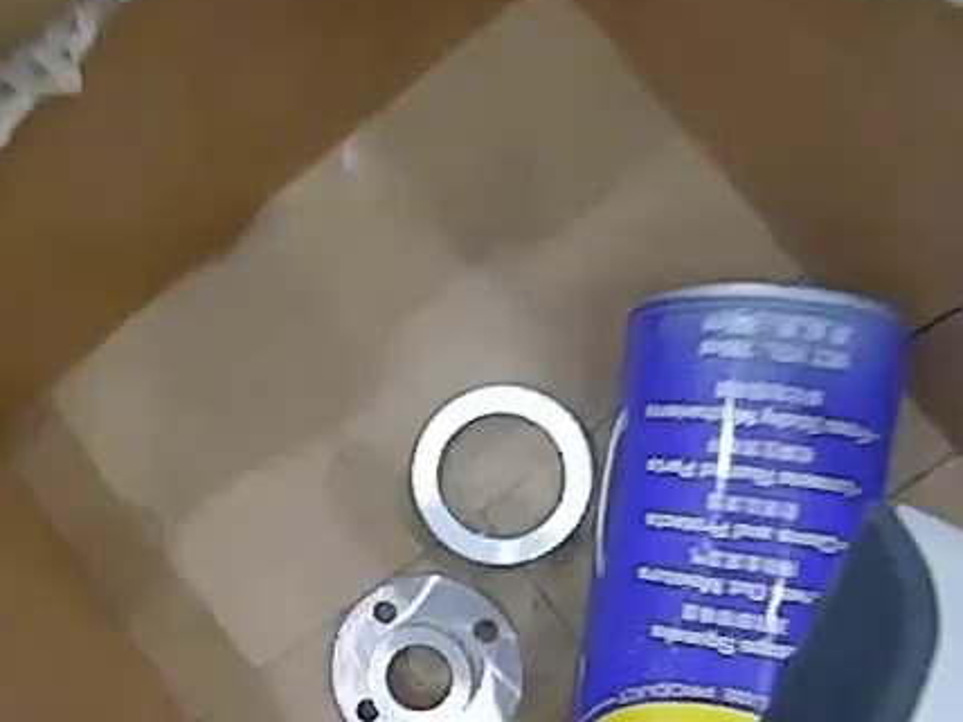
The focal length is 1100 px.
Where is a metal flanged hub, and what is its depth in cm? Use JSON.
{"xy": [421, 664], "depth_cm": 32.0}
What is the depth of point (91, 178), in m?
0.257
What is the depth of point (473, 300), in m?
0.317
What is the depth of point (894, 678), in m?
0.084
